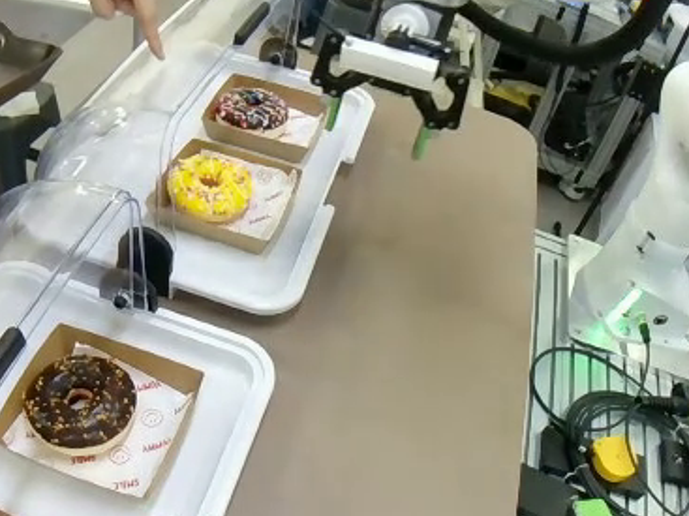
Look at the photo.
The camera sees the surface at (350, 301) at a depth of 70.9cm.
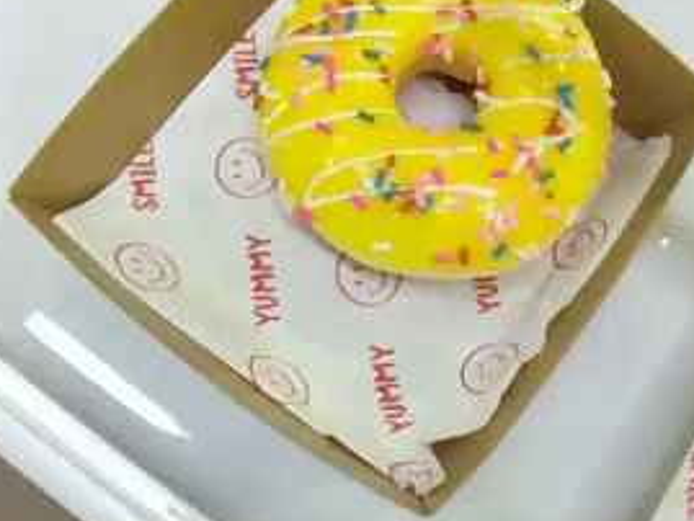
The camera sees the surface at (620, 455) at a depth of 24.6cm.
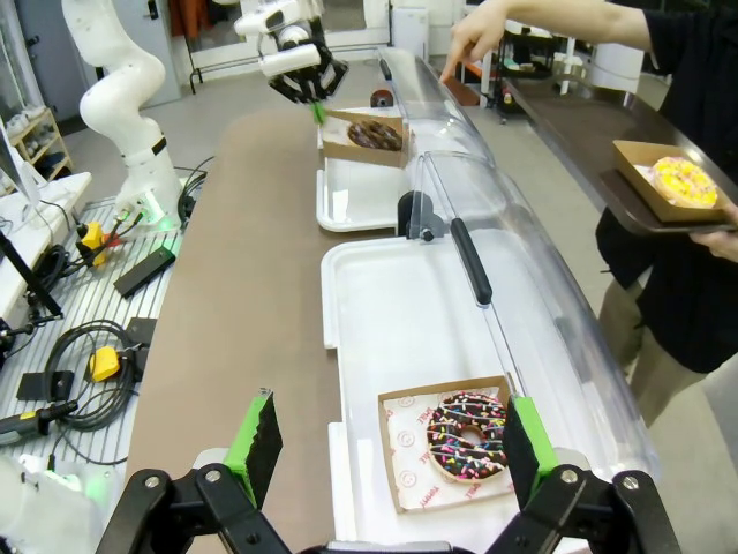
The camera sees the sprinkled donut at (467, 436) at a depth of 38.8cm.
